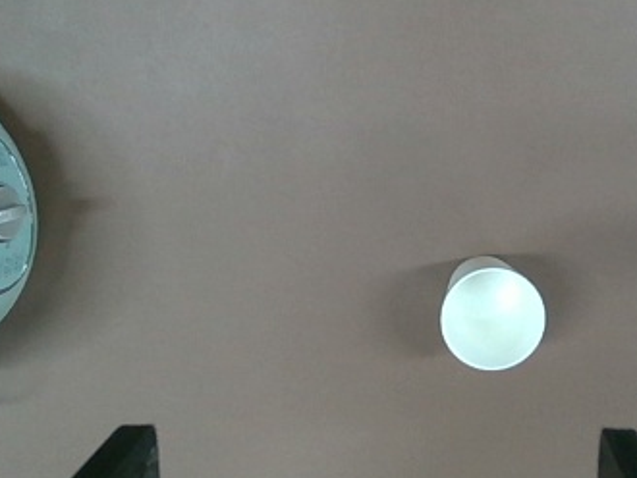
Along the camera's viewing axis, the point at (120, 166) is 64 cm out.
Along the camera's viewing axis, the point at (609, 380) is 62 cm out.
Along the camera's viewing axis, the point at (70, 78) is 63 cm out.
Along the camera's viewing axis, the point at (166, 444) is 69 cm out.
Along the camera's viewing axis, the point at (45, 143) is 65 cm out.
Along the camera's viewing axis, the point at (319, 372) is 66 cm out.
